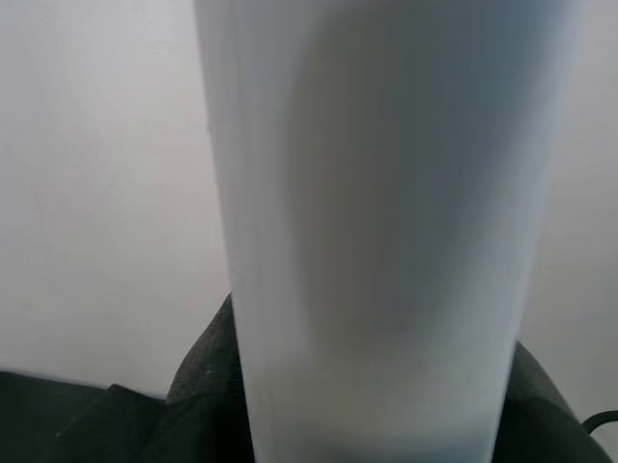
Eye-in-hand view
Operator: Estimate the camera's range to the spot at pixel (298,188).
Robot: ~6.0 centimetres
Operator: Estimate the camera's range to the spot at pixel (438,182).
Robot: ~6.4 centimetres
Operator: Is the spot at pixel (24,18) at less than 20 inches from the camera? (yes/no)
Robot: yes
